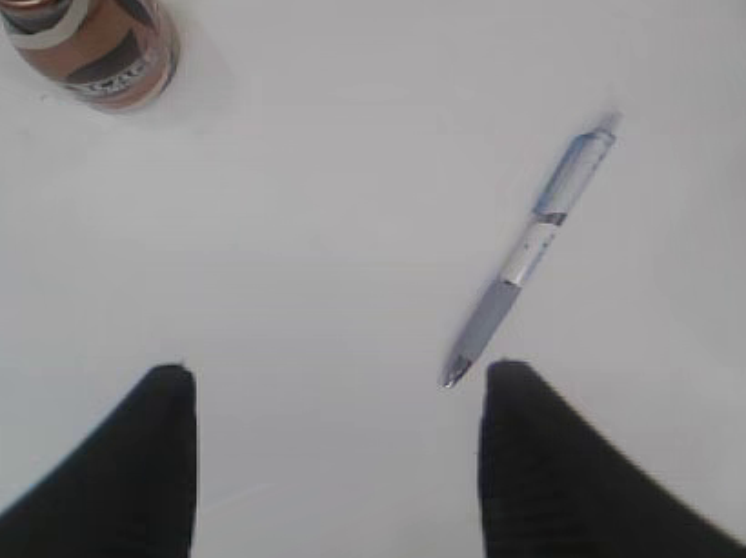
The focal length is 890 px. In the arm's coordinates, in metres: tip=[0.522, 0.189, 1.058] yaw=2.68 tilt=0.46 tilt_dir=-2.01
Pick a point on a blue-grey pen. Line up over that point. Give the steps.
Blue-grey pen: pixel (588, 148)
Where the gripper would land: (335, 319)
Gap right in the picture ≈ 0.116 m
Gap up in the picture ≈ 0.079 m
Picture right, in the arm's axes = (cos(yaw), sin(yaw)) = (cos(2.68), sin(2.68)) = (-0.895, 0.445)
Picture up, in the arm's axes = (-sin(yaw), cos(yaw)) = (-0.445, -0.895)
Move = gap right × picture right + gap up × picture up = 0.116 × (-0.895, 0.445) + 0.079 × (-0.445, -0.895) = (-0.139, -0.019) m
New position = tip + move = (0.522, 0.189) + (-0.139, -0.019) = (0.383, 0.170) m
Distance to move = √((-0.139)² + (-0.019)²) = 0.140 m
Already lined up (within 0.02 m)? 0.140 ≥ 0.02, so no
